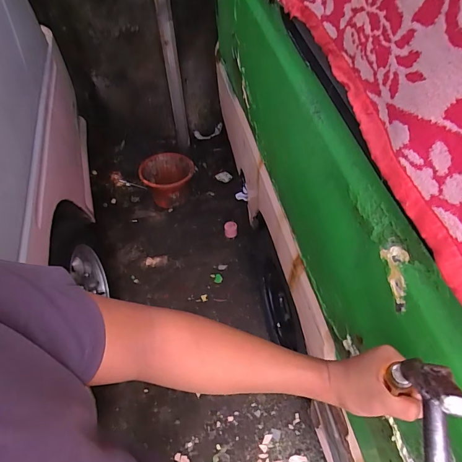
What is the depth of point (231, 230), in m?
1.737
